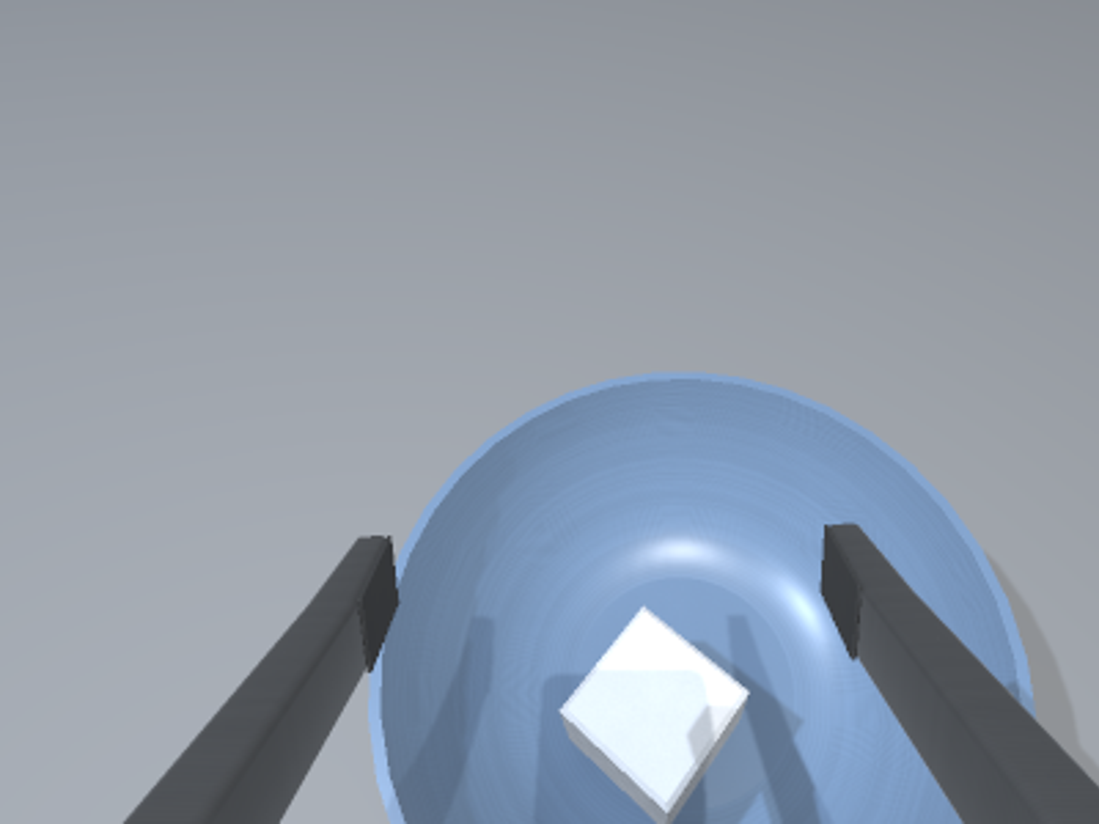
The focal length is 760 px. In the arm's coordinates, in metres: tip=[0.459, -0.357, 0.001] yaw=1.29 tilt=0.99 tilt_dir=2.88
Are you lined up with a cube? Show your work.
Cube: at (655, 715)
Going straight down, the gripper lands at: (626, 723)
Error right in the picture: about 0.008 m
Error up in the picture: about 0.002 m
Picture right, in the arm's axes = (cos(yaw), sin(yaw)) = (cos(1.29), sin(1.29)) = (0.277, 0.961)
Picture up, in the arm's axes = (-sin(yaw), cos(yaw)) = (-0.961, 0.277)
Move = error right * picture right + error up * picture up = 0.008 * (0.277, 0.961) + 0.002 * (-0.961, 0.277) = (0.000, 0.008) m
Goal = tip + move = (0.459, -0.357) + (0.000, 0.008) = (0.459, -0.349) m
Length of the move = sqrt(0.000^2 + 0.008^2) = 0.008 m
Lined up (within 0.02 m)? 0.008 < 0.02, so yes
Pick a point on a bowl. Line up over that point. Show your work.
Bowl: at (696, 550)
Going straight down, the gripper lands at: (626, 723)
Error right in the picture: about 0.026 m
Error up in the picture: about 0.061 m
Picture right, in the arm's axes = (cos(yaw), sin(yaw)) = (cos(1.29), sin(1.29)) = (0.277, 0.961)
Picture up, in the arm's axes = (-sin(yaw), cos(yaw)) = (-0.961, 0.277)
Move = error right * picture right + error up * picture up = 0.026 * (0.277, 0.961) + 0.061 * (-0.961, 0.277) = (-0.051, 0.042) m
Goal = tip + move = (0.459, -0.357) + (-0.051, 0.042) = (0.408, -0.315) m
Length of the move = sqrt((-0.051)^2 + 0.042^2) = 0.066 m
Lined up before moving (within 0.02 m)? 0.066 >= 0.02, so no
